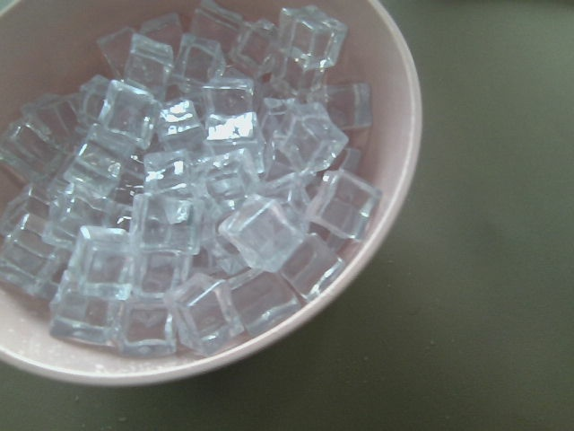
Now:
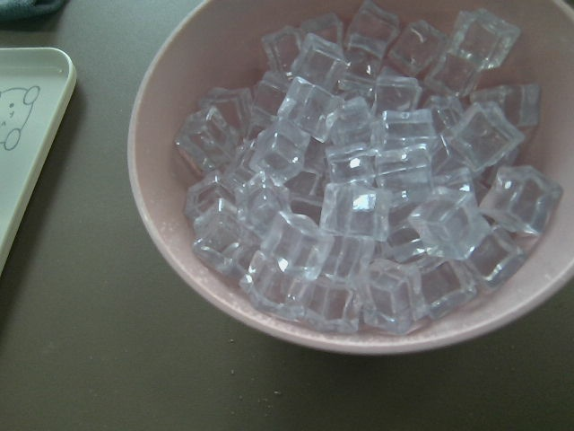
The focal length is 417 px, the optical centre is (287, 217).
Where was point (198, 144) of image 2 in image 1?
[18, 155]
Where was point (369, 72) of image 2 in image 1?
[208, 74]
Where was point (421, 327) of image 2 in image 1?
[237, 344]
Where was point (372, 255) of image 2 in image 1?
[188, 269]
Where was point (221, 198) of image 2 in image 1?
[29, 214]
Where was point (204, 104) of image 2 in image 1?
[26, 111]
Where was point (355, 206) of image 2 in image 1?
[167, 218]
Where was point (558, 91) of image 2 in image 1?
[384, 89]
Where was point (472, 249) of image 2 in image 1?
[285, 259]
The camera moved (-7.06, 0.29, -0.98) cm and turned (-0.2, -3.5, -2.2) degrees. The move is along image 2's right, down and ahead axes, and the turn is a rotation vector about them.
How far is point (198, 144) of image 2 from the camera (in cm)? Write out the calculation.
Match in image 1: (18, 155)
Lens distortion: small
With the camera's turn undone = (18, 155) rotated by (0.2, 3.5, 2.2) degrees = (55, 146)
Parallax in x = 55 − 198 = -143 px
Pixels from centre = 55 − 287 = -232 px
Depth = (focal length × move right − pixels from centre × move ahead) ÷ parallax = (417 × (-7.06) − (-232) × (-0.98)) ÷ (-143) = (-2944.02 − 227.36) ÷ (-143) = -3171.38 ÷ (-143) = 22.2 cm
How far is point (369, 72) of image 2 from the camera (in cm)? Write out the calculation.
Match in image 1: (208, 74)
Lens distortion: small
With the camera's turn undone = (208, 74) rotated by (0.2, 3.5, 2.2) degrees = (240, 71)
Parallax in x = 240 − 369 = -129 px
Pixels from centre = 240 − 287 = -47 px
Depth = (focal length × move right − pixels from centre × move ahead) ÷ parallax = (417 × (-7.06) − (-47) × (-0.98)) ÷ (-129) = (-2944.02 − 46.06) ÷ (-129) = -2990.08 ÷ (-129) = 23.2 cm
